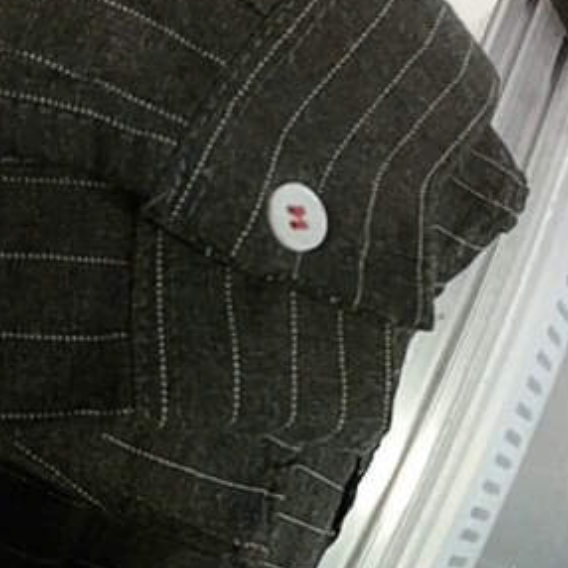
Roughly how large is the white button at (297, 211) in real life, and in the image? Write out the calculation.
True span ≈ 1.1 cm
Opposite edges: (297, 183), (297, 251)
Span in pixels = 251 - 183 = 68 px
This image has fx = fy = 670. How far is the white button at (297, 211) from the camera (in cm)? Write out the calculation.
Distance = focal length × true span / span in pixels = 670 × 1.1 / 68 = 10.8 cm
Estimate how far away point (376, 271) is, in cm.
11.7
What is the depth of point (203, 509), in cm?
11.9
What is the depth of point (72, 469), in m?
0.10
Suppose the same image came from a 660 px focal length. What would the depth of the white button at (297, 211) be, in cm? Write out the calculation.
Distance = focal length × true span / span in pixels = 660 × 1.1 / 68 = 10.7 cm
